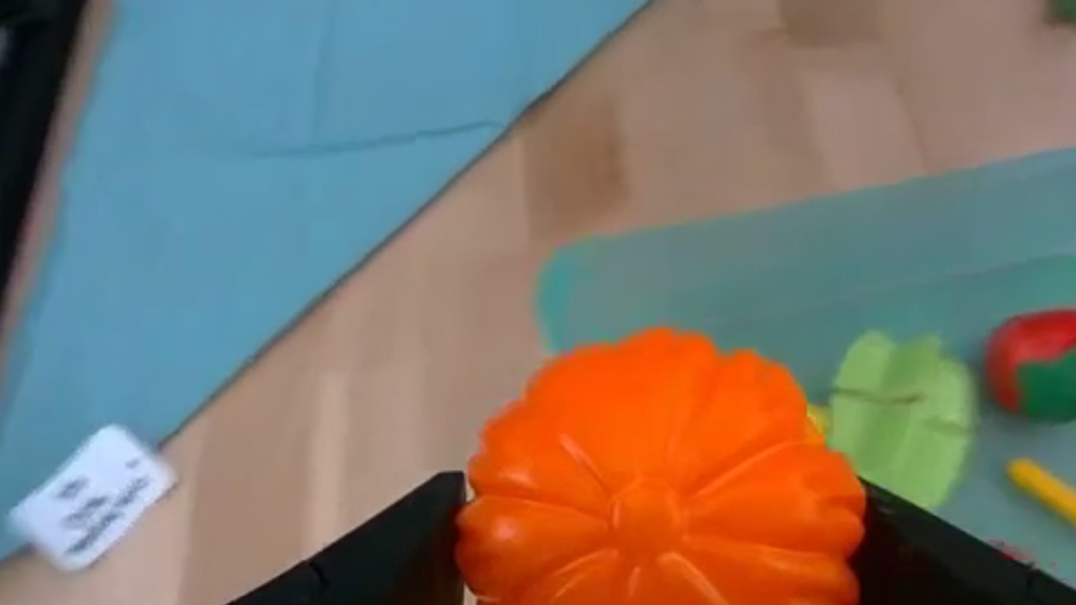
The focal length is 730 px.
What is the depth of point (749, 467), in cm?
8.4
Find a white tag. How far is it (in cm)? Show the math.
Location: (77, 514)
Edge pixels: (61, 469), (124, 532)
Span in pixels = √((124 - 61)² + (532 - 469)²) = 89 px
Physical span ≈ 3.5 cm
Depth = focal length × physical span / span in pixels = 730 × 3.5 / 89 = 28.7 cm
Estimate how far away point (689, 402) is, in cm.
9.0
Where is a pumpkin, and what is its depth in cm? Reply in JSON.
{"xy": [660, 518], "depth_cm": 8.2}
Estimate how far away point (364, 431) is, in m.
0.295
